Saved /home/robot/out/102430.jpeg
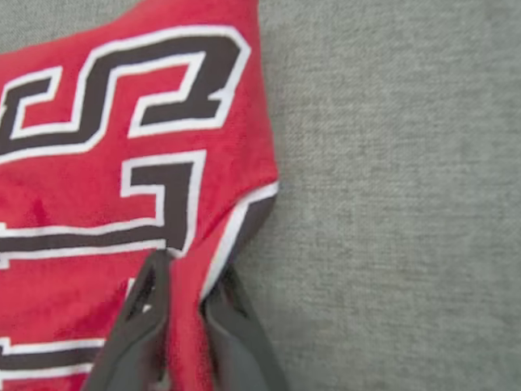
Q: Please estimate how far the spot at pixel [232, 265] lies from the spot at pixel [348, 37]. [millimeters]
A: 65
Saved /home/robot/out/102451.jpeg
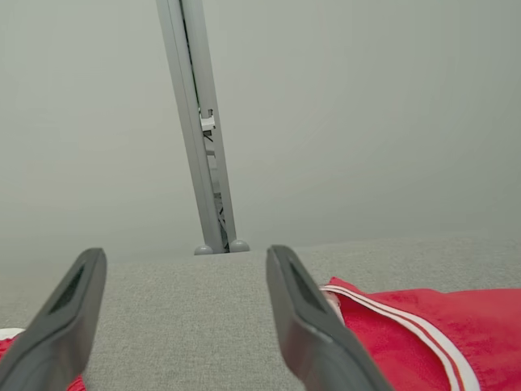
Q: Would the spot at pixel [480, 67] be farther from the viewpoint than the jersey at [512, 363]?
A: yes
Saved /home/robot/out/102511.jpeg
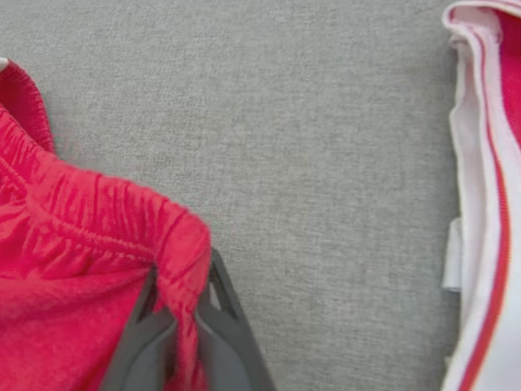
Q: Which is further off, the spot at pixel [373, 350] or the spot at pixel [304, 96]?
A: spot at pixel [304, 96]
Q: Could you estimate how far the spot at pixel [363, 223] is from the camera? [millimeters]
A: 157
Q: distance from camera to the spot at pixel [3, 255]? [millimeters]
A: 129
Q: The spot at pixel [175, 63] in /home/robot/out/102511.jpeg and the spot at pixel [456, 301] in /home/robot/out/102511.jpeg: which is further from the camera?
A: spot at pixel [175, 63] in /home/robot/out/102511.jpeg
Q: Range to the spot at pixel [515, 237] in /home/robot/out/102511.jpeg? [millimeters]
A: 132
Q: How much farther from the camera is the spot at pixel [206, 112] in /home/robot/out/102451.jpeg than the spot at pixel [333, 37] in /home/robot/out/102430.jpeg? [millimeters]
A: 592
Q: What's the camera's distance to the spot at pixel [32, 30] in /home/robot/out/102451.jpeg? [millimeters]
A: 627
